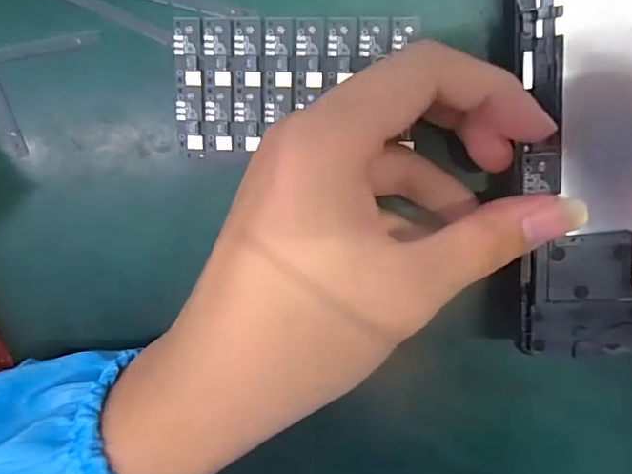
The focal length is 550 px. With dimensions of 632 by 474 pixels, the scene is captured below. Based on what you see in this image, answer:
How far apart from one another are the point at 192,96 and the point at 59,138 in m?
0.063

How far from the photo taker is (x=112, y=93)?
0.228 meters

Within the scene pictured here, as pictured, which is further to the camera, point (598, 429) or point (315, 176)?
point (598, 429)

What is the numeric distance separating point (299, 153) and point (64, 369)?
135mm

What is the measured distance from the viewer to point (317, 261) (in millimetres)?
161

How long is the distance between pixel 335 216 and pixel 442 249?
0.038 m

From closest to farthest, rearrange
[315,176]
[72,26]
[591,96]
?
[315,176] < [591,96] < [72,26]

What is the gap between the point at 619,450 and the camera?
226mm

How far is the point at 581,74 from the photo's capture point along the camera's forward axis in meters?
0.177

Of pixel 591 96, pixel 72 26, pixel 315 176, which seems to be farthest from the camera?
pixel 72 26

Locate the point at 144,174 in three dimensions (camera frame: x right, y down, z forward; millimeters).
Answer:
(-73, -27, 236)

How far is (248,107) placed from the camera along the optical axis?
0.220m

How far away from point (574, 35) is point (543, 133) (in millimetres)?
33

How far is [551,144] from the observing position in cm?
18.4

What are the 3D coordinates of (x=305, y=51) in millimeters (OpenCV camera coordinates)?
(-4, -72, 213)

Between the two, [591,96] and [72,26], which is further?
[72,26]

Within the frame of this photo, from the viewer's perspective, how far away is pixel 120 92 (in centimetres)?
22.7

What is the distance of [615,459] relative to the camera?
8.94 inches

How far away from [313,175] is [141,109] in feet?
0.349

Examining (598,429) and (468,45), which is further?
(598,429)

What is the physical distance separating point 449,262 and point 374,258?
0.026m

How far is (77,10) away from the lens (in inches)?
8.78

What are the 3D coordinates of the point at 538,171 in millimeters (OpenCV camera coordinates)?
(75, -22, 184)
